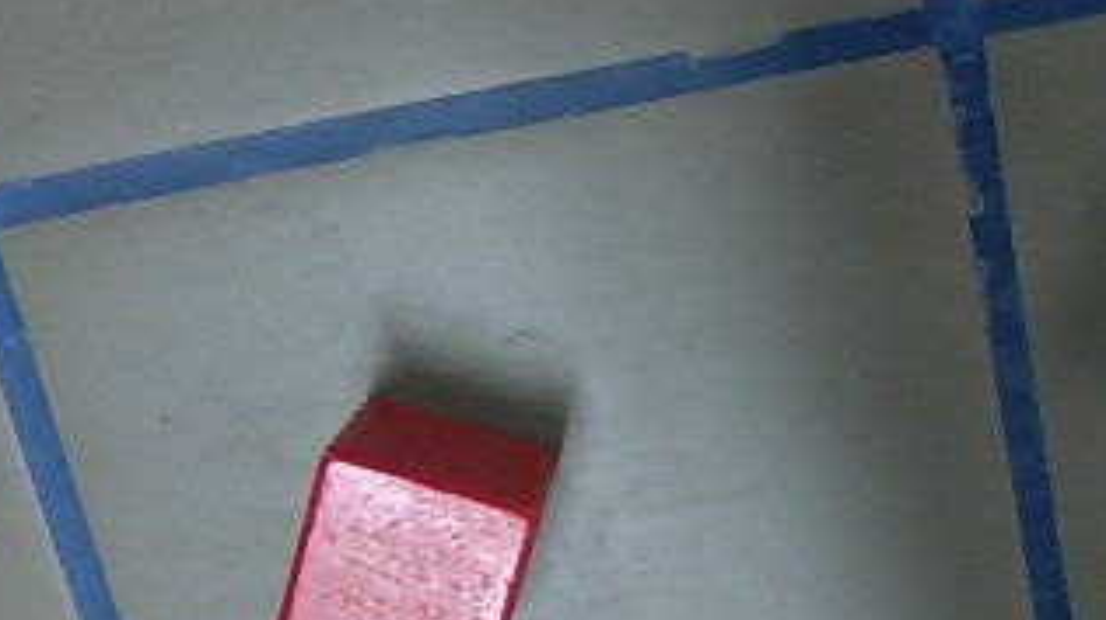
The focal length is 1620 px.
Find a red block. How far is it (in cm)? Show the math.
Pixel: (425, 506)
Opposite edges: (309, 515), (524, 576)
Size in pixels = √((524 − 309)² + (576 − 515)²) = 223 px
True size ≈ 4.9 cm
Distance from the camera = focal length × true size / size in pixels = 1620 × 4.9 / 223 = 35.6 cm
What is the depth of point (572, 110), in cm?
38.3
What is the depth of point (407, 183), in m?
0.386
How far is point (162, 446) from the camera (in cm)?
40.1
